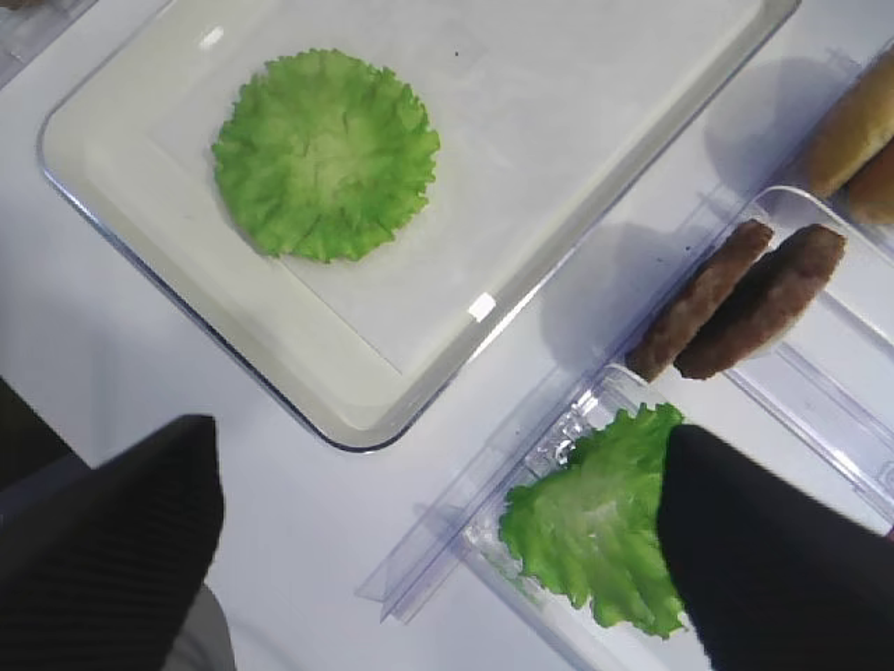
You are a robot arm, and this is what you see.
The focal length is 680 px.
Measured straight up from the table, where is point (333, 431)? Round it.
about 0 cm

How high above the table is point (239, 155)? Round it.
about 2 cm

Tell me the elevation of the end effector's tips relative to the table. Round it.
about 24 cm

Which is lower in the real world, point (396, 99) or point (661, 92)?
point (661, 92)

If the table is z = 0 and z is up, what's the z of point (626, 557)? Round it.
about 7 cm

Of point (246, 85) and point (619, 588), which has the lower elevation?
point (246, 85)

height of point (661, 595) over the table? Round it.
about 8 cm

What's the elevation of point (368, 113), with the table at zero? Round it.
about 2 cm

